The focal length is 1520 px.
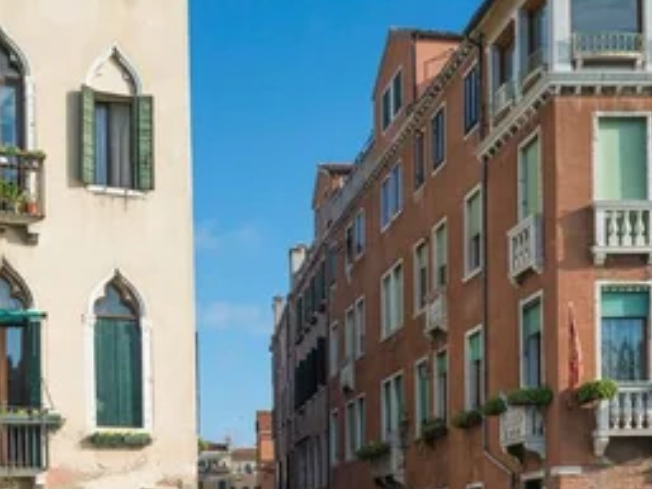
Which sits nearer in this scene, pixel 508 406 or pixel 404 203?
pixel 508 406

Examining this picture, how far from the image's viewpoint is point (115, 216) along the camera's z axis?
2027 cm

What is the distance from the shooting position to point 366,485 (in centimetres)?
3659

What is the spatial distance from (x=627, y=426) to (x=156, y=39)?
866cm

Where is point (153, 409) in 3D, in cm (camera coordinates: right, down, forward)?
(-229, 219, 2010)

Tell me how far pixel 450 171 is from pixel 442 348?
3455mm

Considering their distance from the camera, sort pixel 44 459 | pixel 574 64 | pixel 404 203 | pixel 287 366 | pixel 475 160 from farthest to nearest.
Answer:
pixel 287 366 → pixel 404 203 → pixel 475 160 → pixel 574 64 → pixel 44 459

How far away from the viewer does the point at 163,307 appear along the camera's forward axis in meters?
20.4

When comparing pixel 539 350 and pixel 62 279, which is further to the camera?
pixel 539 350

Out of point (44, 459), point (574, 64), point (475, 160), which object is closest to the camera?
point (44, 459)

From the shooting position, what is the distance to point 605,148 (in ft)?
74.8

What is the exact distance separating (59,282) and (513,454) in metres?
8.23

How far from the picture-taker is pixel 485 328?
86.7 ft

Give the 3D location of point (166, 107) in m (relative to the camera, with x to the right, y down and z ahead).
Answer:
(-2.17, -1.86, 20.80)

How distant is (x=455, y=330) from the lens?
28.5 metres

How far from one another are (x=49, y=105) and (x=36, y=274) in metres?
2.27

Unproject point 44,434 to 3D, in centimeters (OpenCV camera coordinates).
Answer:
(-357, 241, 1923)

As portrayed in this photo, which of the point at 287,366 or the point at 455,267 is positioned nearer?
the point at 455,267

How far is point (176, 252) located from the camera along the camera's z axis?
67.4ft

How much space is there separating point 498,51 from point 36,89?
9109 mm

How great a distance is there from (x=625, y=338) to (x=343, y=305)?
18663 millimetres

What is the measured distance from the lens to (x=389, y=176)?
115ft

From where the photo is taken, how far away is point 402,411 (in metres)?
33.0
